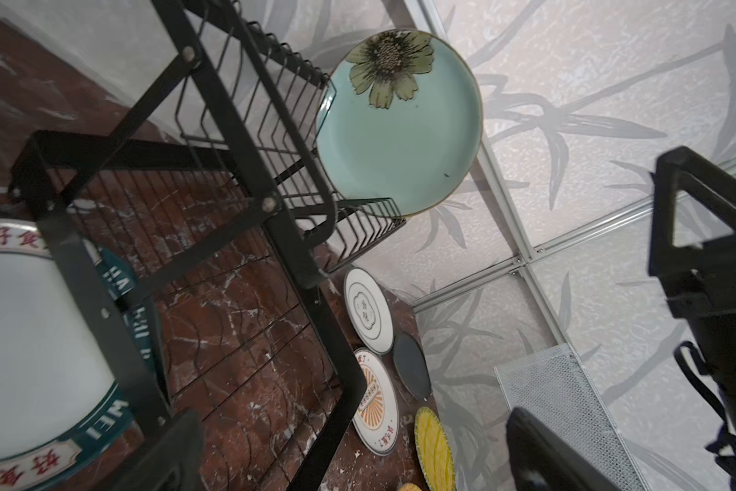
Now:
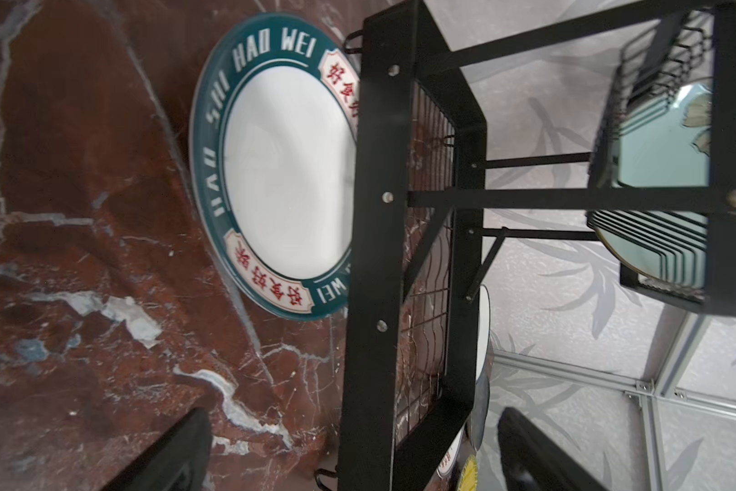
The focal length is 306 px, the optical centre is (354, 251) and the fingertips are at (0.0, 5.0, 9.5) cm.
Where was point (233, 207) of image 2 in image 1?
out of view
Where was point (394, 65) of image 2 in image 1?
[47, 200]
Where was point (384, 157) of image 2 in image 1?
[85, 280]
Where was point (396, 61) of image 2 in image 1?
[46, 196]
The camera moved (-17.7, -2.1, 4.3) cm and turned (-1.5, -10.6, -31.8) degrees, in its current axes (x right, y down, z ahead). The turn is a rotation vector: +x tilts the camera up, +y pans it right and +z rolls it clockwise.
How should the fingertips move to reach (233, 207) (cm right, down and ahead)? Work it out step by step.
In image 1: out of view, so can't triangulate
Estimated depth ≈ 18.4 cm
Right of the camera = (x - centre x) · depth / focal length = (233 - 354) · 18.4 / 306 = -7.3 cm
Down from the camera = (y - centre y) · depth / focal length = (207 - 251) · 18.4 / 306 = -2.6 cm
From the fingertips = (right, down, depth) - fingertips = (-7.3, -2.6, 18.4) - (0.0, 5.0, 9.5) = (-7.3, -7.6, 8.9) cm
Would the fingertips close on that exact spot? no
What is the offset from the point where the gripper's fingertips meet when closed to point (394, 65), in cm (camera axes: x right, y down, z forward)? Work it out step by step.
In image 1: (47, 200)
Lens distortion: small
Corrected for the turn = (47, 200) rotated by (1.5, 10.6, 31.8) degrees = (201, 78)
Parallax in x = 201 - 394 = -193 px
Pixels from centre = 201 - 354 = -153 px
Depth = (focal length · move right - pixels from centre · move ahead) / parallax = (306 · (-17.7) - (-153) · 4.3) / (-193) = (-5416.2 - (-657.9)) / (-193) = -4758.3 / (-193) = 24.7 cm
Right of the camera ≈ 3.2 cm
Down from the camera ≈ -14.1 cm
From the fingertips = (right, down, depth) - fingertips = (3.2, -14.1, 24.7) - (0.0, 5.0, 9.5) = (3.2, -19.1, 15.2) cm
Would the fingertips close on that exact spot? no
